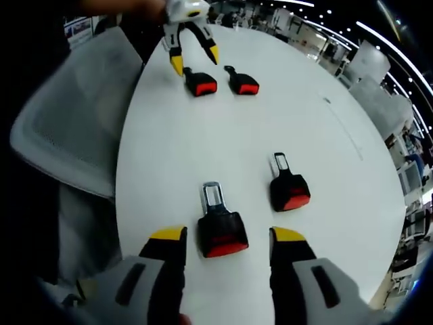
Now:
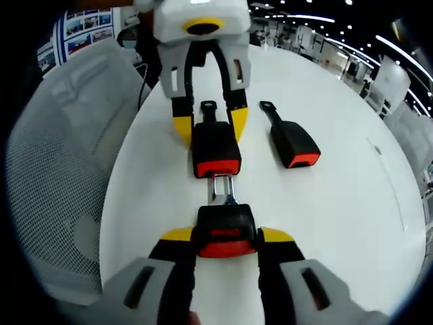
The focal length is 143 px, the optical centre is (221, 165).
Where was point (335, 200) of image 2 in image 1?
[275, 113]
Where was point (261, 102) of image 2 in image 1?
[225, 66]
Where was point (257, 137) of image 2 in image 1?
[221, 82]
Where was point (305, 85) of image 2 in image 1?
[265, 57]
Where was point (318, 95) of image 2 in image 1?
[276, 63]
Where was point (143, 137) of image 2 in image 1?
[150, 86]
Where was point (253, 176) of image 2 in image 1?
[218, 97]
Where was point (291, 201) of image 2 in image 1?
[242, 108]
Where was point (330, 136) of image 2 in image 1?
[276, 85]
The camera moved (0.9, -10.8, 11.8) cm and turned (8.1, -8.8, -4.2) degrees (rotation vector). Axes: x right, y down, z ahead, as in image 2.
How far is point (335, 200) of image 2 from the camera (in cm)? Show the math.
Same point in image 1: (275, 113)
Lens distortion: too large to triangulate
Estimated depth ≈ 14.2 cm
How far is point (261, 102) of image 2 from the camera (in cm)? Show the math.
Same point in image 1: (225, 66)
Lens distortion: too large to triangulate
Estimated depth ≈ 24.3 cm
